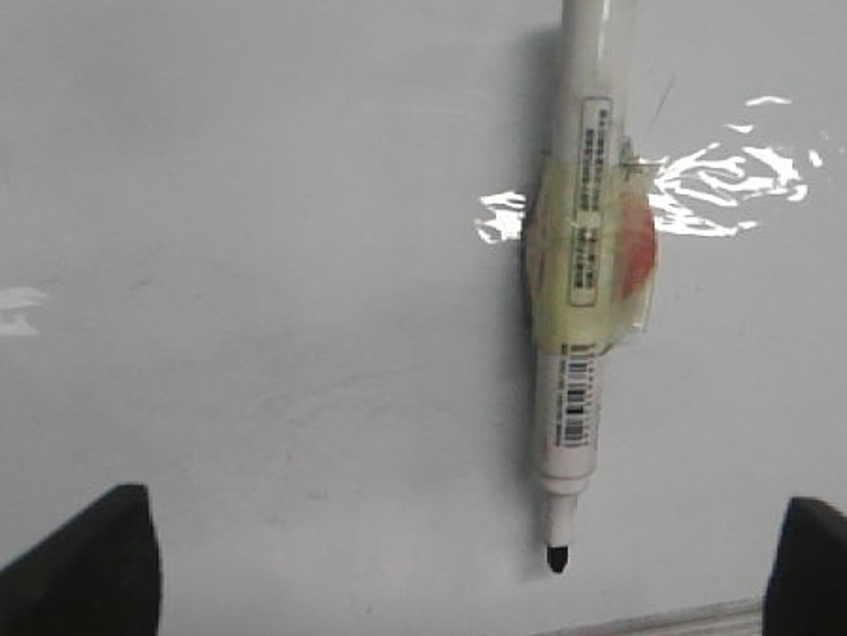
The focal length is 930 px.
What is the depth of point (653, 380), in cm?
22.6
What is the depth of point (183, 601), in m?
0.23
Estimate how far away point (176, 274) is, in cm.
21.5
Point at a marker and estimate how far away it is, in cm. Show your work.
Position in the image: (581, 240)
Edge pixels: (527, 262), (653, 262)
Size in the image = 653 - 527 = 126 px
Physical size ≈ 2.8 cm
Depth = focal length * physical size / size in the image = 930 * 2.8 / 126 = 20.7 cm
